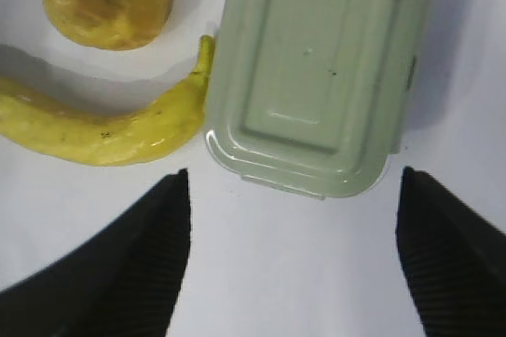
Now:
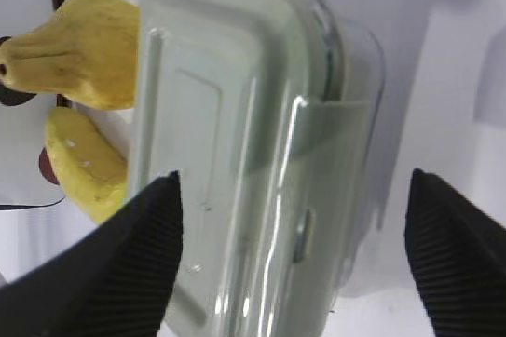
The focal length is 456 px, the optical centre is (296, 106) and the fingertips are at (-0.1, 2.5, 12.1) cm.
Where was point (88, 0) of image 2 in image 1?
out of view
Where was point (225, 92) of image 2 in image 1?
out of view
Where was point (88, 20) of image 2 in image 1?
out of view
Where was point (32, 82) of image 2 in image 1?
[85, 6]
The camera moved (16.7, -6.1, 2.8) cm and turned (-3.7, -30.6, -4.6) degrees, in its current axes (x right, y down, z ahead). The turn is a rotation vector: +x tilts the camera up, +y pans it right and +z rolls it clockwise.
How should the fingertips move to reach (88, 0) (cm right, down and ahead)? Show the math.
Match in image 1: out of view, so can't triangulate
Depth ≈ 26.2 cm
Right of the camera ≈ -11.8 cm
Down from the camera ≈ -6.1 cm
From the fingertips = (right, down, depth) − fingertips = (-11.8, -6.1, 26.2) − (-0.1, 2.5, 12.1) = (-11.7, -8.6, 14.1) cm
Would the fingertips close on that exact spot? no
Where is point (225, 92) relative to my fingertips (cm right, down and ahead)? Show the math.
Match in image 1: out of view, so can't triangulate
Depth ≈ 14.7 cm
Right of the camera = (x − centre x) × depth ÷ focal length = (225 − 296) × 14.7 ÷ 456 = -2.3 cm
Down from the camera = (y − centre y) × depth ÷ focal length = (92 − 106) × 14.7 ÷ 456 = -0.5 cm
From the fingertips = (right, down, depth) − fingertips = (-2.3, -0.5, 14.7) − (-0.1, 2.5, 12.1) = (-2.2, -3.0, 2.6) cm
Would the fingertips close on that exact spot? no
